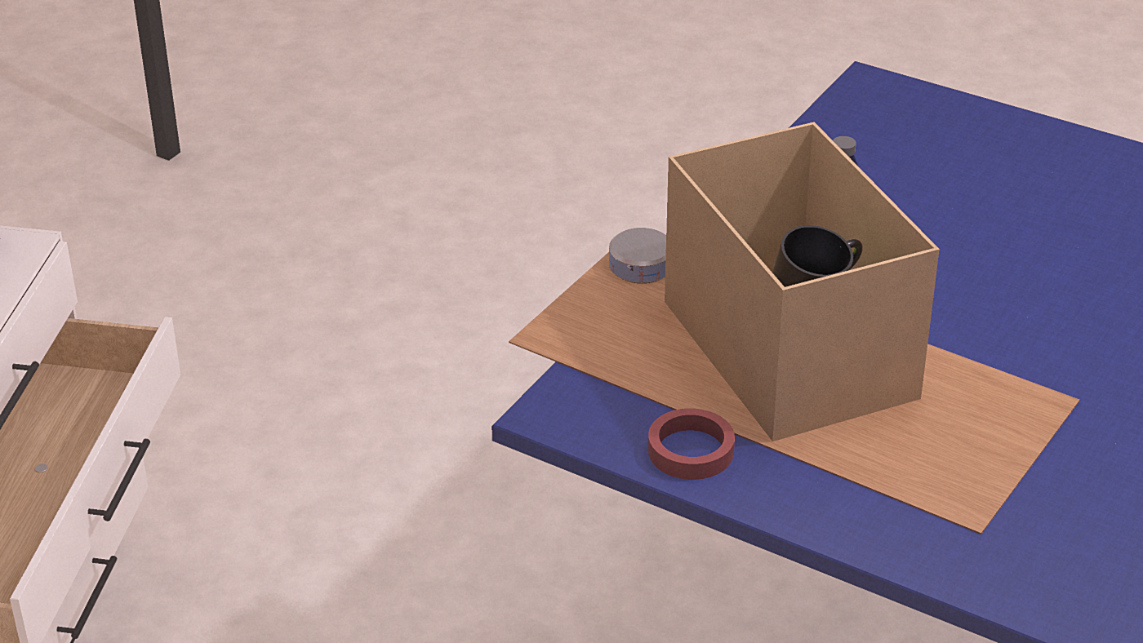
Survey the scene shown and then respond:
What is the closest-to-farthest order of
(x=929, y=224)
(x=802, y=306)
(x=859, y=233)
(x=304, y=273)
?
1. (x=802, y=306)
2. (x=859, y=233)
3. (x=929, y=224)
4. (x=304, y=273)

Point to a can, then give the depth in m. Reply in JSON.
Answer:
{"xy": [638, 255], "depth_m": 2.698}

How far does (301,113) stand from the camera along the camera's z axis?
460.2 centimetres

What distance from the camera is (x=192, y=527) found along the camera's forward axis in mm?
3534

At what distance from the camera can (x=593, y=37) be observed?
4861 mm

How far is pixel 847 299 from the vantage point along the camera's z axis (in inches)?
93.42

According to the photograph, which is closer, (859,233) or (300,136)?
(859,233)

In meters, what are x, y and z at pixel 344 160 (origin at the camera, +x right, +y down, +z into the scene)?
(-0.483, -0.342, 4.447)

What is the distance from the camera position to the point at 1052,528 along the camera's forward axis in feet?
7.673

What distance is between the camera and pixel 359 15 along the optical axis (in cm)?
495.4

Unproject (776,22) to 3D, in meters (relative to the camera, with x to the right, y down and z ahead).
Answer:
(0.482, -0.702, 4.915)

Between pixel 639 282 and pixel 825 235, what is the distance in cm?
33.5

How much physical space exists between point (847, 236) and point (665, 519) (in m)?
1.070

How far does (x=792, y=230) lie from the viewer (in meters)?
2.433

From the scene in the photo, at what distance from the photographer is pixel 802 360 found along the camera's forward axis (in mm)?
2399

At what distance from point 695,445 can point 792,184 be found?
393mm

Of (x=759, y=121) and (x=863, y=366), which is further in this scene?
(x=759, y=121)

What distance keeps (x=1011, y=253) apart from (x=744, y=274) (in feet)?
1.700
